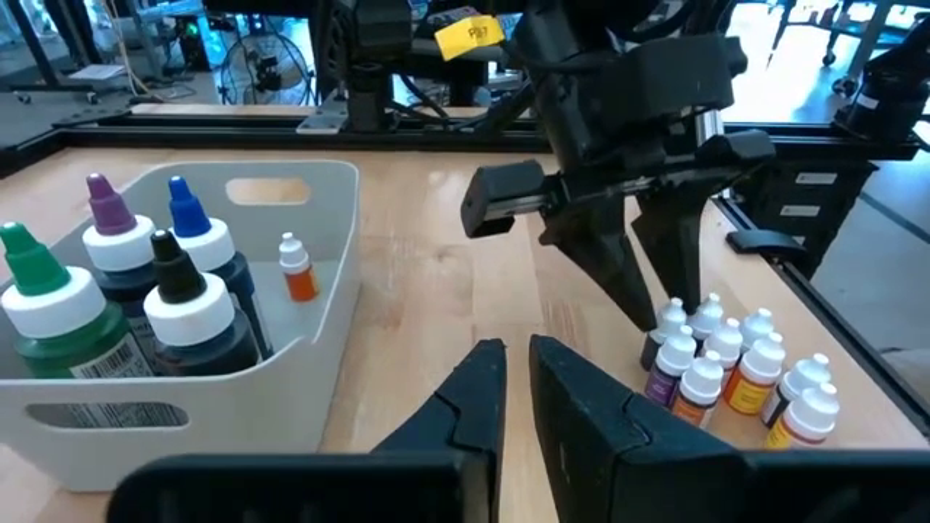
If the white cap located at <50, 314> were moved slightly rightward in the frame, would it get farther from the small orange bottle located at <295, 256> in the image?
No.
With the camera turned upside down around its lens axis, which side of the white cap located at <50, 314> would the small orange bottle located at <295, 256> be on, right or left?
Left.
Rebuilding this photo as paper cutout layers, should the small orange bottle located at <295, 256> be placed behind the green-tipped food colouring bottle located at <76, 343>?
Yes.
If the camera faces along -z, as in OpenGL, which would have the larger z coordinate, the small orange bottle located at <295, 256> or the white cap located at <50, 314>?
The white cap.
